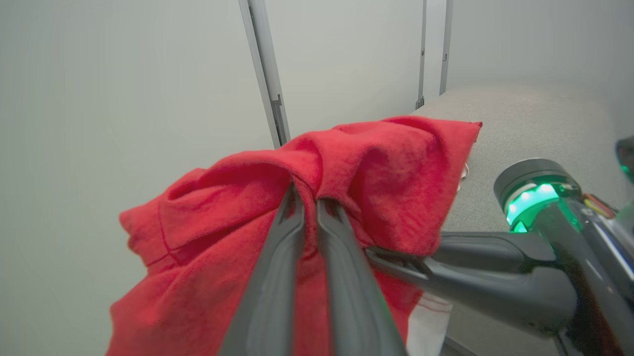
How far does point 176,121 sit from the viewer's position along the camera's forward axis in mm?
544

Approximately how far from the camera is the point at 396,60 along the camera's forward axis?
1.192 metres

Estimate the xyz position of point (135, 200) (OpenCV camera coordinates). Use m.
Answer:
(-0.397, 0.066, 0.518)

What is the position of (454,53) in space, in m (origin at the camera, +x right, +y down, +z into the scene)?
(0.709, -0.607, 1.220)

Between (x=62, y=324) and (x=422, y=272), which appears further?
(x=62, y=324)

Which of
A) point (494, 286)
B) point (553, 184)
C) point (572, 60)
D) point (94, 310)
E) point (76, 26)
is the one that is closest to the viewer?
point (494, 286)

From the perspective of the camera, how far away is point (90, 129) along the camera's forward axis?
17.12 inches

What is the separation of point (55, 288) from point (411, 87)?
5.195 feet

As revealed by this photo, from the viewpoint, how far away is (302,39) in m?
0.741

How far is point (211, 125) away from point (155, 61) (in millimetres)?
176

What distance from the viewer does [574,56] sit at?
2.980 ft

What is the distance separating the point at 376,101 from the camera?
1146mm

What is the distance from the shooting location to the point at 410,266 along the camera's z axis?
0.330 ft

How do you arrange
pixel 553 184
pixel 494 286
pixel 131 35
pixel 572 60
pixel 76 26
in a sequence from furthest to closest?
1. pixel 572 60
2. pixel 131 35
3. pixel 76 26
4. pixel 553 184
5. pixel 494 286

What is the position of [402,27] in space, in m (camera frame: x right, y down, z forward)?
(0.413, -0.693, 1.152)

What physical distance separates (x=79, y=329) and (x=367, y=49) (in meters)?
1.226

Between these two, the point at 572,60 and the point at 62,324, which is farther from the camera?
the point at 572,60

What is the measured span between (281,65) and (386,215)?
27.99 inches

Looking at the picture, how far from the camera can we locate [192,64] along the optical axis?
0.538 meters

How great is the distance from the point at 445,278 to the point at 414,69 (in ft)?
4.883

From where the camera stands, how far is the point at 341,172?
0.088 metres

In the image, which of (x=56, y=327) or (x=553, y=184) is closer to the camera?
(x=553, y=184)
